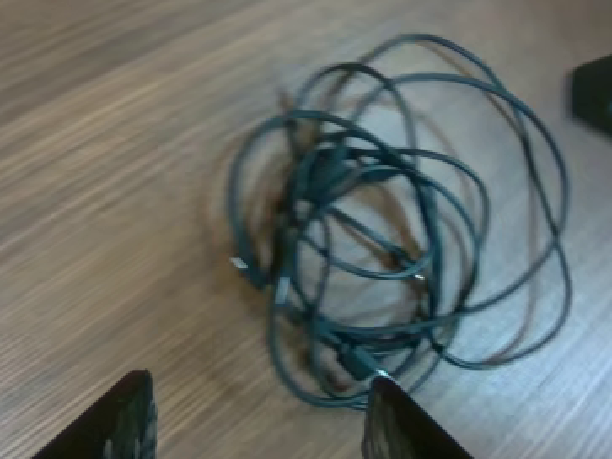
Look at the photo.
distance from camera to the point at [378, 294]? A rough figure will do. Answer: 30 cm
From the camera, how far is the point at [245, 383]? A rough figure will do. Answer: 26 cm
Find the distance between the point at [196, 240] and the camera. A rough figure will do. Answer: 25 cm
